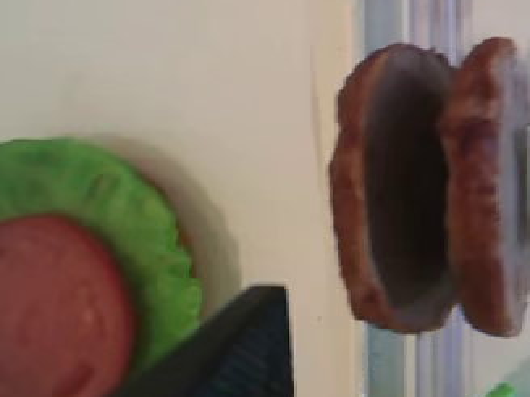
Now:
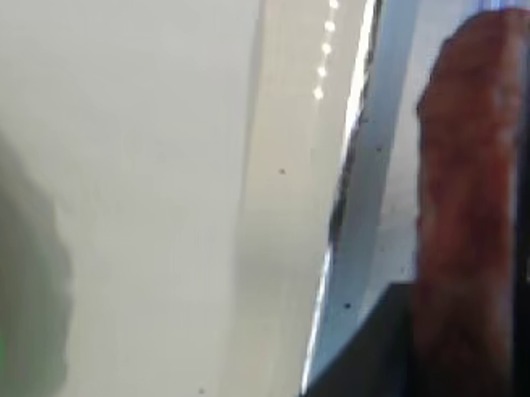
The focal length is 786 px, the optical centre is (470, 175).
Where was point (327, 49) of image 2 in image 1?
hidden
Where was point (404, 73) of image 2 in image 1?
hidden
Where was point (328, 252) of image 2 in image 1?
hidden
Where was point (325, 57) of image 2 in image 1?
hidden
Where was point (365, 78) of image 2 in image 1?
hidden
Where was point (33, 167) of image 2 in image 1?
[212, 194]
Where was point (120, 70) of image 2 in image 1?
[249, 131]
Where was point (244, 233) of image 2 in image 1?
[327, 216]
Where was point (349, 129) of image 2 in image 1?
hidden
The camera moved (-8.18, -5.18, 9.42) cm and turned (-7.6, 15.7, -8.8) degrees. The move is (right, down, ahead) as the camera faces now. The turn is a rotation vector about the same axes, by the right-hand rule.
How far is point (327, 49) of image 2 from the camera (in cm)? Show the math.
Match in image 1: hidden, so can't triangulate
Depth by eye ≈ 17.7 cm
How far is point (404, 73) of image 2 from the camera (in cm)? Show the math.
Match in image 1: hidden, so can't triangulate
Depth by eye ≈ 18.1 cm
